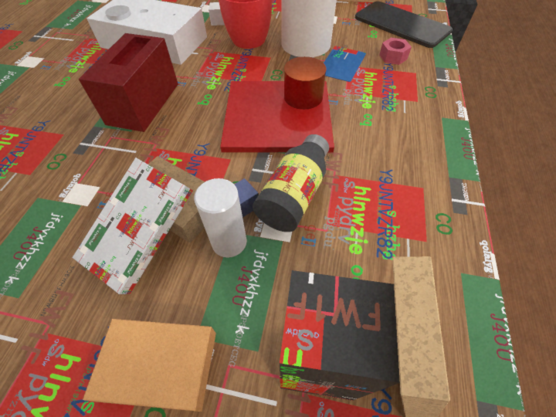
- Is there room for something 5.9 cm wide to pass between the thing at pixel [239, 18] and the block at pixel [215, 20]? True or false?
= false
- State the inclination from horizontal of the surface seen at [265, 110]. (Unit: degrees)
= 0
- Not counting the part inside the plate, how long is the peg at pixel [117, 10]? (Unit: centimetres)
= 0.6
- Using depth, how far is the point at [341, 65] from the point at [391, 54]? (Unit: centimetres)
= 7.6
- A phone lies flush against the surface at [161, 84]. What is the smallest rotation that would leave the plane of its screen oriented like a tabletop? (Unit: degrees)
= 90
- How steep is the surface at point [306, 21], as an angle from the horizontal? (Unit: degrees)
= 90
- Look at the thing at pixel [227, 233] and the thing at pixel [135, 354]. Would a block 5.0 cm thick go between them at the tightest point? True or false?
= true
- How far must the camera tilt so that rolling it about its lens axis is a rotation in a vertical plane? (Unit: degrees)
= 56
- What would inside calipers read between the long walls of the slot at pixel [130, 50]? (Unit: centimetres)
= 2.4
